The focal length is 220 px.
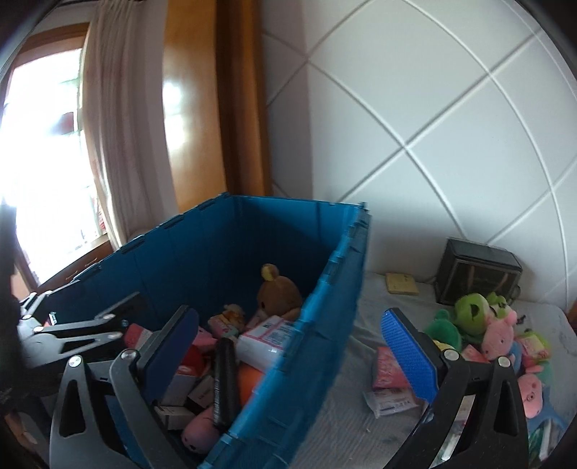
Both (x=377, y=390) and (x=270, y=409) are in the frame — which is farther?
(x=377, y=390)

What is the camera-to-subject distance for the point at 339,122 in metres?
0.594

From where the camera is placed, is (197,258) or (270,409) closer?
(270,409)

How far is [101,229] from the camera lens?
1182mm

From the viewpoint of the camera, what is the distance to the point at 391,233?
2.220 ft

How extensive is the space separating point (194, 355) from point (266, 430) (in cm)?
27.0

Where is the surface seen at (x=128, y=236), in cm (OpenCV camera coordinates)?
(-99.9, -4.4, 113.1)

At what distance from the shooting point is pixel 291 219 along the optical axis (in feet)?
1.884

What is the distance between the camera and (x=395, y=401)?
31.9cm

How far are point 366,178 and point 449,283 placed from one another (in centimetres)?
41.1

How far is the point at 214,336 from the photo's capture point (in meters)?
0.464

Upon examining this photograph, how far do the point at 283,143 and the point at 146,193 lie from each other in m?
1.073

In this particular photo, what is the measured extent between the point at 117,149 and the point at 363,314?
1.482m

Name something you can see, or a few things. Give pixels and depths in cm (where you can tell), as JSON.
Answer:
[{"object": "blue plastic crate", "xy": [325, 325], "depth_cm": 20.2}, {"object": "black box", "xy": [476, 274], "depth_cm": 45.9}, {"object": "pink pig", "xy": [500, 332]}, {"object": "white cloth", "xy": [361, 426], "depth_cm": 30.1}, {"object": "white tissue pack", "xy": [265, 341], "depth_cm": 28.6}, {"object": "small tan box", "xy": [400, 283], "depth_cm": 66.4}]

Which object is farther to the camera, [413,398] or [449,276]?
[449,276]

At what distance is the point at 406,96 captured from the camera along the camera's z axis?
466 mm

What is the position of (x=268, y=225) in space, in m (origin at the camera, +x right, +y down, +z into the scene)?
(-0.056, -0.051, 0.614)

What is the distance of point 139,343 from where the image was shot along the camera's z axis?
0.929 feet
